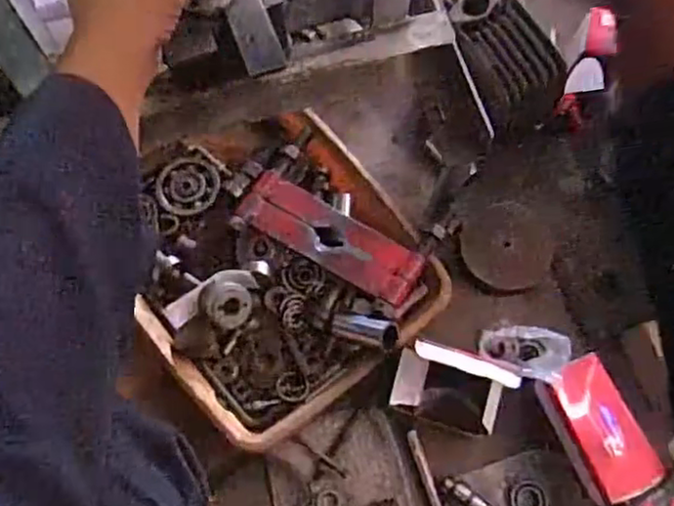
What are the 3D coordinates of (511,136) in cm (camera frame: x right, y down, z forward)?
(18.2, -12.2, 69.5)

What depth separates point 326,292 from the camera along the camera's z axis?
0.694 m

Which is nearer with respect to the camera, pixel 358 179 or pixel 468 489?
pixel 468 489

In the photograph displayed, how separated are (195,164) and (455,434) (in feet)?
1.338

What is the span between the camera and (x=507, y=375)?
22.78 inches

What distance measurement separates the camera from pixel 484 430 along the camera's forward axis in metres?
0.613

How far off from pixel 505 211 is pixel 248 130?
11.95 inches

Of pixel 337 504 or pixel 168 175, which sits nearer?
pixel 337 504

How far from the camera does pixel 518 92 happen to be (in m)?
0.680

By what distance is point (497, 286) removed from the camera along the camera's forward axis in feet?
2.400

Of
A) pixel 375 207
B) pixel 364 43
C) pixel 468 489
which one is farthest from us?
pixel 375 207

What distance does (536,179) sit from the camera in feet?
2.280

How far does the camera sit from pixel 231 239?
2.348ft

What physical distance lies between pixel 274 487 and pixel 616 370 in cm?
36.3

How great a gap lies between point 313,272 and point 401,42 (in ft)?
0.813

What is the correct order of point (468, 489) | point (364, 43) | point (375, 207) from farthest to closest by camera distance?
1. point (375, 207)
2. point (468, 489)
3. point (364, 43)

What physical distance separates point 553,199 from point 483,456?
0.892 ft

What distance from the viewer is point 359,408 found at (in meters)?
0.677

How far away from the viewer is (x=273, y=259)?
70.4cm

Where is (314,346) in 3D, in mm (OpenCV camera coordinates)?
(-24, 97, 690)

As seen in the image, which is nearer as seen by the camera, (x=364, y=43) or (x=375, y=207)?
(x=364, y=43)

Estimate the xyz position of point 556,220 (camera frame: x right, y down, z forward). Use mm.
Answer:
(229, -34, 694)

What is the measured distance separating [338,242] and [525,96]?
0.794 feet
